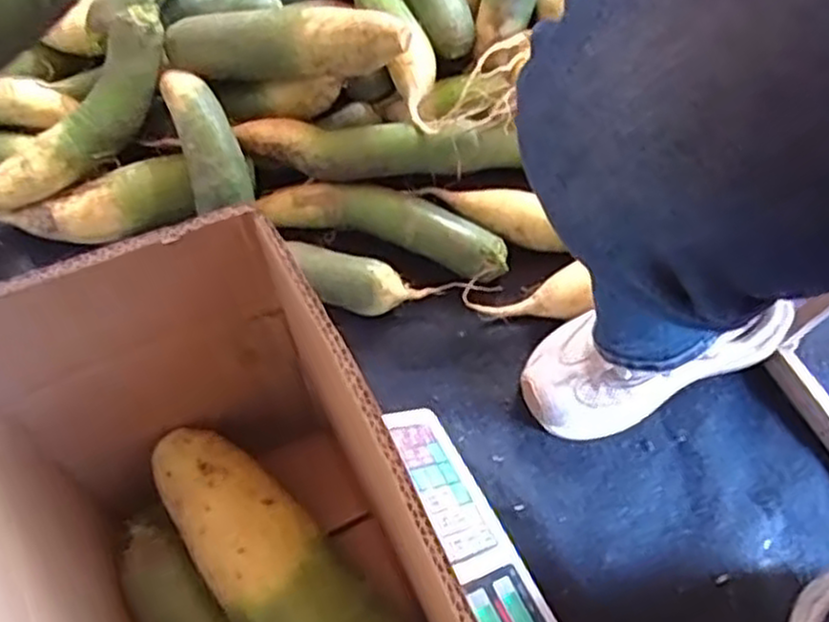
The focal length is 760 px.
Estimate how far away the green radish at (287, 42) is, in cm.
69.9
